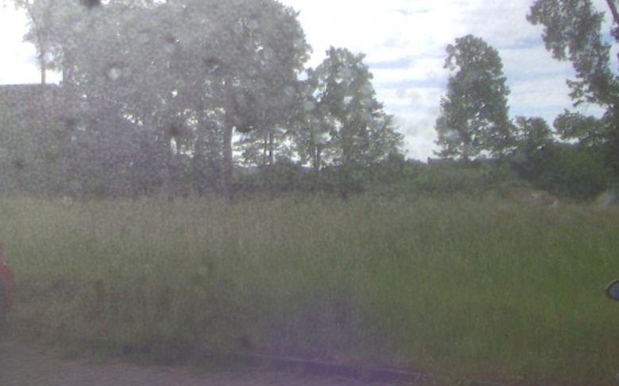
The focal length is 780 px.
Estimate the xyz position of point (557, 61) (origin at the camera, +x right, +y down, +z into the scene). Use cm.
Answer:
(1306, -682, 4512)

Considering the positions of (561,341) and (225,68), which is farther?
(225,68)

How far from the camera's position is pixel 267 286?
8.03 meters

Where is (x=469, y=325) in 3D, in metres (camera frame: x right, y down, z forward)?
(1.33, 1.09, 7.00)

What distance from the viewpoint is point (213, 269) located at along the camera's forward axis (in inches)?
315

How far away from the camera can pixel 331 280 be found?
790 centimetres

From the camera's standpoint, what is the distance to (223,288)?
796 centimetres

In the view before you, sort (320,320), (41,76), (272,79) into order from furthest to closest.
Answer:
(41,76) > (272,79) > (320,320)

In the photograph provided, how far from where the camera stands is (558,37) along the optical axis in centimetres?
4544

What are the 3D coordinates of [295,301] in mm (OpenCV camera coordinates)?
(-163, 997, 7553)

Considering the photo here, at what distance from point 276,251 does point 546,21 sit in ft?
135

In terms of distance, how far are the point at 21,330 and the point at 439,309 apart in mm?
4236

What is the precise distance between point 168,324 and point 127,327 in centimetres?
51

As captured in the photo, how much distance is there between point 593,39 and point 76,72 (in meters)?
31.2

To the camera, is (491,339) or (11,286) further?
(11,286)

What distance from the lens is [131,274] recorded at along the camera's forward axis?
8.85 metres

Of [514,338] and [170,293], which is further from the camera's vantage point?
[170,293]

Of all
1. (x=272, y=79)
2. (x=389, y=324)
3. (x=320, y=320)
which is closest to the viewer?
(x=389, y=324)

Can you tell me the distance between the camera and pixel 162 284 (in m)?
8.23

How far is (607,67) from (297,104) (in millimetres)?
17794

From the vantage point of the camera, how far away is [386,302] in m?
7.68

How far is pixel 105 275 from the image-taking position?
8.65 meters

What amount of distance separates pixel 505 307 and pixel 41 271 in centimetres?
553
